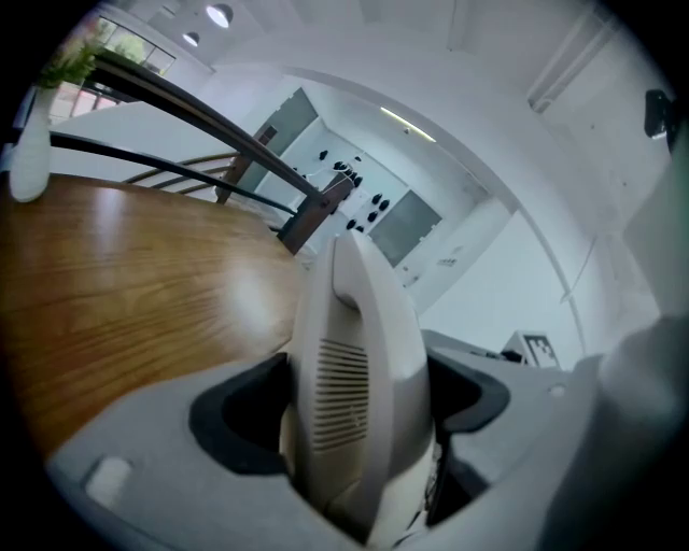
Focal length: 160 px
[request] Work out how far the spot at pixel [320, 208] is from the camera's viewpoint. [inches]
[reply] 56.3 in
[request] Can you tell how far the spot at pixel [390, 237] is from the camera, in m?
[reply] 3.381 m
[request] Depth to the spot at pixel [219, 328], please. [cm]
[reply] 24.8 cm
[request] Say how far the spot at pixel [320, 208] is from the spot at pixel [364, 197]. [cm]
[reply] 229.9 cm
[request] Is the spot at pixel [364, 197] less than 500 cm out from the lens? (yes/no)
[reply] yes
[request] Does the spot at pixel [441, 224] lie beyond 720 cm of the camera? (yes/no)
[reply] no
